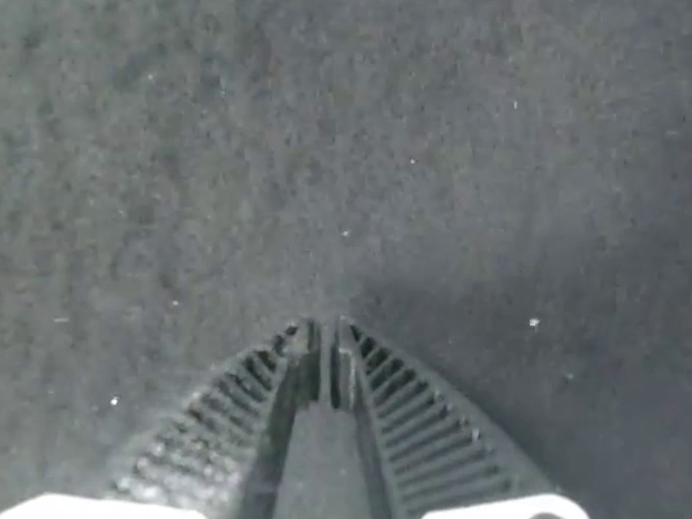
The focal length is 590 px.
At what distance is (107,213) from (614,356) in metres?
0.130

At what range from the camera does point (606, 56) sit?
143mm

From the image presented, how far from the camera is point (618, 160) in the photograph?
0.143 m

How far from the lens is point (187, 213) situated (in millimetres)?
151

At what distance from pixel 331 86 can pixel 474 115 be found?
0.037m

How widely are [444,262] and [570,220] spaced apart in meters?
0.030

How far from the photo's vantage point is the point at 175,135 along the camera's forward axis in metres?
0.156

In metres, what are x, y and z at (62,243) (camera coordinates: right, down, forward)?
(-0.073, -0.004, 0.156)

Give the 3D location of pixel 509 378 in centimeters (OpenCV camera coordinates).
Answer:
(3.8, 2.8, 13.9)

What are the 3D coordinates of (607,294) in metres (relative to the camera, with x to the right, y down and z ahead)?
(0.060, 0.008, 0.135)

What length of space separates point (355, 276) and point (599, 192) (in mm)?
63

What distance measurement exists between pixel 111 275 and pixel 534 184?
0.342ft

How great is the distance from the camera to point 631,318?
135 mm

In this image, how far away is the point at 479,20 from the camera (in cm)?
14.6

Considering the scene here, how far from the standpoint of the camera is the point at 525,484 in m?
0.088

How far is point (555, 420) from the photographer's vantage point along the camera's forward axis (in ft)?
0.453

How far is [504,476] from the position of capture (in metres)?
0.089

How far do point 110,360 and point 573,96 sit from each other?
0.429 ft
